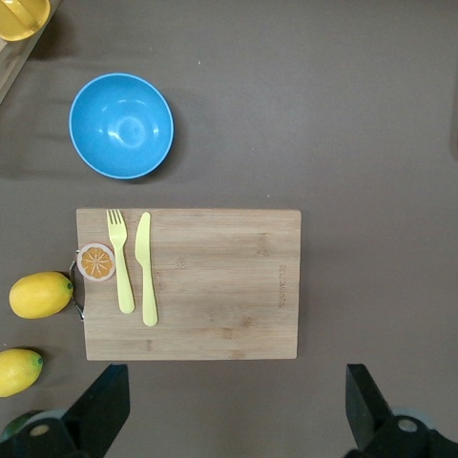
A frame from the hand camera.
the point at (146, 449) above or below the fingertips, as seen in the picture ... below
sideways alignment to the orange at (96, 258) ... left by 23.5 centimetres
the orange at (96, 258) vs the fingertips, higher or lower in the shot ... higher
